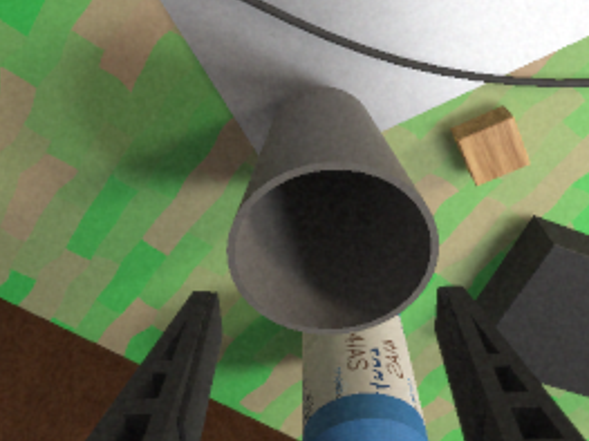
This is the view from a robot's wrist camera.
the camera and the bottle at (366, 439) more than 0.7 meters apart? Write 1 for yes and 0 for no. 0
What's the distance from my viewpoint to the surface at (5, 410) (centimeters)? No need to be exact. 52 centimeters.
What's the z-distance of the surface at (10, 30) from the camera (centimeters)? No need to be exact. That's 27 centimeters.
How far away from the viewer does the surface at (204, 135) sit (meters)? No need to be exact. The surface at (204, 135) sits about 0.30 meters away.
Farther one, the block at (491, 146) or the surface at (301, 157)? The block at (491, 146) is the more distant one.
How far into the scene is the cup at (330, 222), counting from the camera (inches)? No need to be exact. Its depth is about 11 inches.
